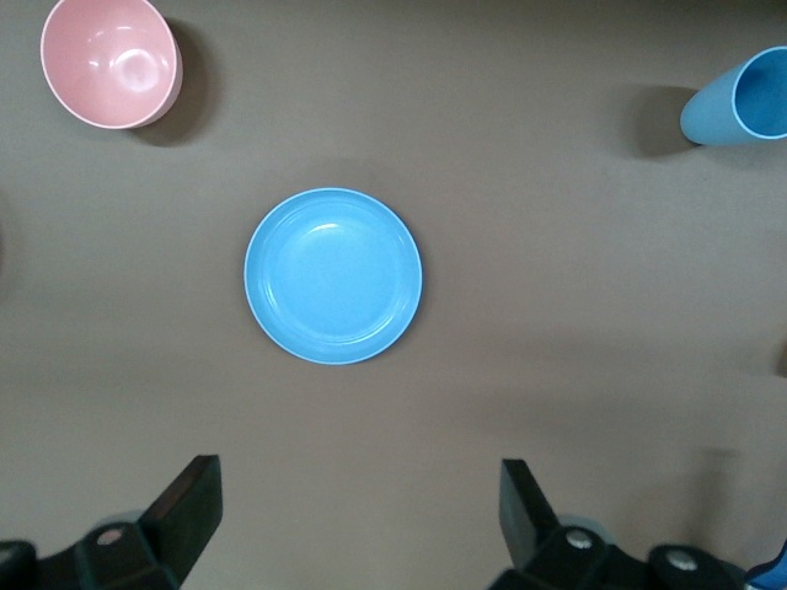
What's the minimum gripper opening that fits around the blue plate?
About 20.2cm.

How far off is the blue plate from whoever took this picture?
About 54.8cm.

